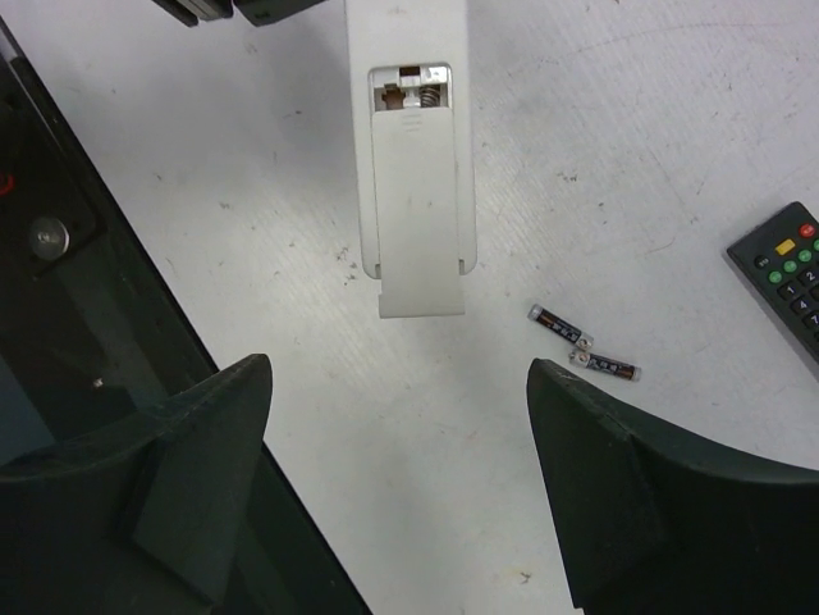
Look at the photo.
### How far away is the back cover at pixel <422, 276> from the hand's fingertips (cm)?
Approx. 2.9 centimeters

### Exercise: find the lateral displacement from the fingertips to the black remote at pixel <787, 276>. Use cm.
Right: 22.3 centimeters

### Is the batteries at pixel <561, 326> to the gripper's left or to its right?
Right

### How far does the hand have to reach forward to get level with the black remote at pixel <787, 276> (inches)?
Approx. 4.6 inches

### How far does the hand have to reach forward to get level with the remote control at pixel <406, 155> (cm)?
Approx. 4.5 centimeters

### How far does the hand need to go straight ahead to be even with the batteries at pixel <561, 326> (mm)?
Approx. 110 millimeters

